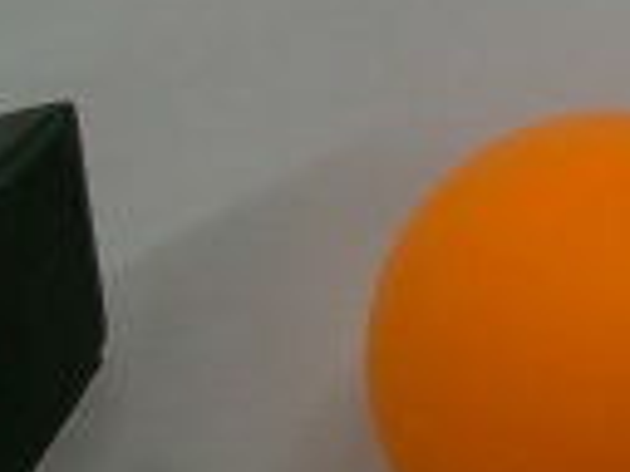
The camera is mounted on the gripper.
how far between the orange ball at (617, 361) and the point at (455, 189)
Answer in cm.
approximately 1.9 centimetres
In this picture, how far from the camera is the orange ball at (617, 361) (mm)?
approximately 72 millimetres
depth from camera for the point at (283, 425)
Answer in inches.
approximately 4.2 inches
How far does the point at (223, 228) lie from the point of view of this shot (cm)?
approximately 11.4 centimetres
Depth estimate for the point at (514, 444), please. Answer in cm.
approximately 7.6 centimetres
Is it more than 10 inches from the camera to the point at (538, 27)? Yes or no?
no
